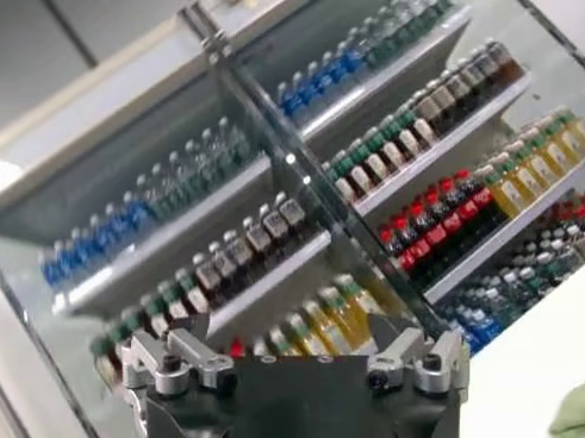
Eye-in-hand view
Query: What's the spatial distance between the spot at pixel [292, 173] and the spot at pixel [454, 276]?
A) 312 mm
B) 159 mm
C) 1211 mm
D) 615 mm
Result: D
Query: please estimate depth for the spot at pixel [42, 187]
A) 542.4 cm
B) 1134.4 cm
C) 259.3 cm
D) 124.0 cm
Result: D
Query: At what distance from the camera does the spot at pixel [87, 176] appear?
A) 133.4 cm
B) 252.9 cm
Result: A
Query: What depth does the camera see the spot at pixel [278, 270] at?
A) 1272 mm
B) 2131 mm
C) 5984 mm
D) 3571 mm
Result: A
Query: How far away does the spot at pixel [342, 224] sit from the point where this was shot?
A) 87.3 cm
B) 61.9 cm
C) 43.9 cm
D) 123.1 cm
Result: D
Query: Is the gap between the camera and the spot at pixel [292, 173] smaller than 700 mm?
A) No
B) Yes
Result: A
